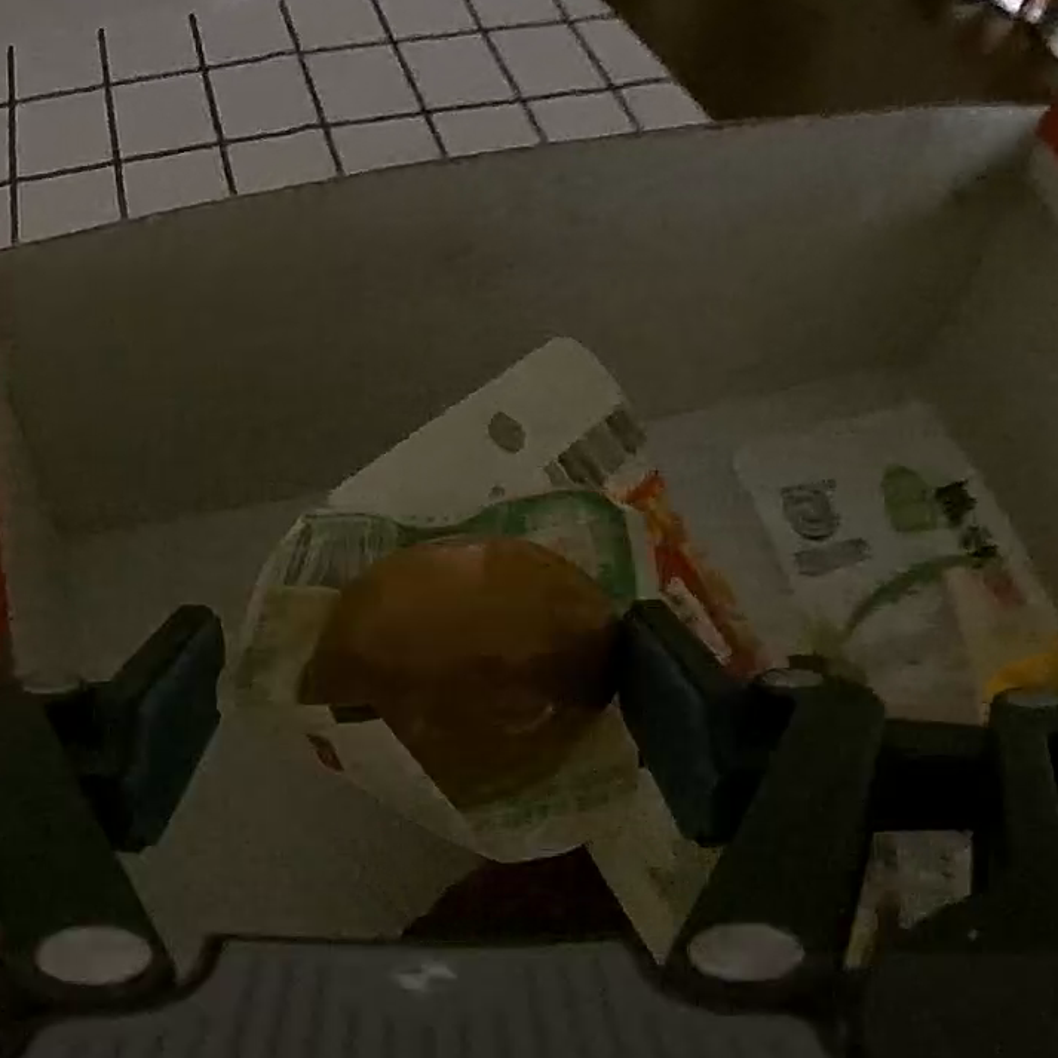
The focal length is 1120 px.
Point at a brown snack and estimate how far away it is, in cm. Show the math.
Location: (471, 643)
Edge pixels: (360, 577), (583, 732)
Span in pixels = √((583 − 360)² + (732 − 577)²) = 272 px
True span ≈ 3.6 cm
Distance = focal length × true span / span in pixels = 1120 × 3.6 / 272 = 14.8 cm
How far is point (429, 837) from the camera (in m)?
0.242
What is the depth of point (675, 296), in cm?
27.8
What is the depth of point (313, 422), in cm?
27.5
